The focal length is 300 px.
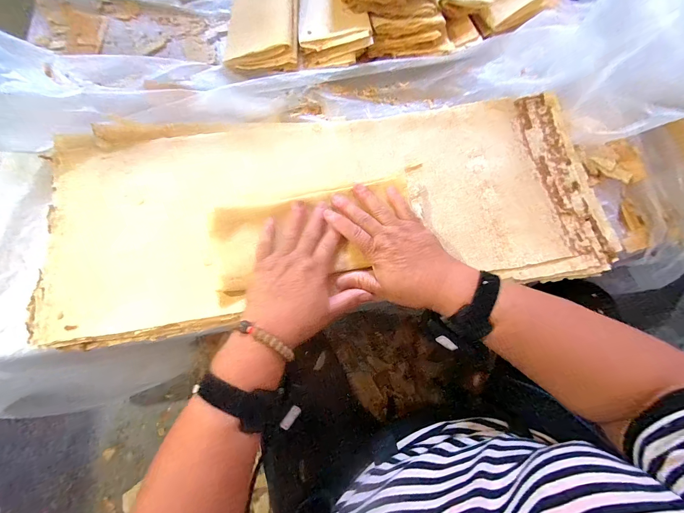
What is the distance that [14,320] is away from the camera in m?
0.352

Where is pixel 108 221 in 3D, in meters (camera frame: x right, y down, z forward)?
(-0.299, -0.045, 0.381)

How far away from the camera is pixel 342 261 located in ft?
1.224

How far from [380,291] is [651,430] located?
24.4 centimetres

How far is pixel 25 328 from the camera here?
350 millimetres

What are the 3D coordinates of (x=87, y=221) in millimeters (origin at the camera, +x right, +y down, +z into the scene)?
(-328, -45, 384)

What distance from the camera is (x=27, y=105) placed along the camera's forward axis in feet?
1.267

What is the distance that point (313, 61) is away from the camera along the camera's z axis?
1.503ft

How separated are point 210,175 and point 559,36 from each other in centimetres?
54.3

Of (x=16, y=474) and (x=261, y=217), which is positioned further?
(x=16, y=474)

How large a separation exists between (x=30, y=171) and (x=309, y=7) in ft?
1.563

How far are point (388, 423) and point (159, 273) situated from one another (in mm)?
677

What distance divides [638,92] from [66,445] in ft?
4.309

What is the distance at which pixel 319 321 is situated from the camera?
12.60 inches

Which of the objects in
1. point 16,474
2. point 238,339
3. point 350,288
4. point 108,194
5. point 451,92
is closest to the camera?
point 238,339

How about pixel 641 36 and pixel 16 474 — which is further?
pixel 16 474

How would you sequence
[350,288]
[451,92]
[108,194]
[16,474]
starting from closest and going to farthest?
[350,288]
[108,194]
[451,92]
[16,474]

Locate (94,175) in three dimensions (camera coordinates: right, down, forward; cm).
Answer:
(-33.8, -11.0, 40.5)

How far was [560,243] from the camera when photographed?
398mm

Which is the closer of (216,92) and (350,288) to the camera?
(350,288)

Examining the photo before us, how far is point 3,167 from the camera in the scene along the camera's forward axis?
16.46 inches

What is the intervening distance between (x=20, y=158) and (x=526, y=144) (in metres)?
0.729

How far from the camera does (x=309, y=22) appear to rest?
469mm
